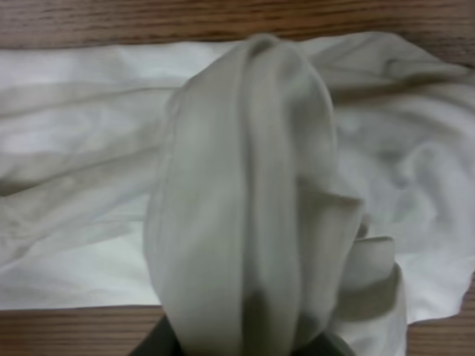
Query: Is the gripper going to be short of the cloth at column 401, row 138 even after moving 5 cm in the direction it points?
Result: Yep.
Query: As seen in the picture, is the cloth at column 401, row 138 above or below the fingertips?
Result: Above.
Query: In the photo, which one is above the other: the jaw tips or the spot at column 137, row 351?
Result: The jaw tips.
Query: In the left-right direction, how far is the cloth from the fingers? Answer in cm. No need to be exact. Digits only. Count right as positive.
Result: +8
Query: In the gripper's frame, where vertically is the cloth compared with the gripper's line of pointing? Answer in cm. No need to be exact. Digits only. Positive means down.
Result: -2
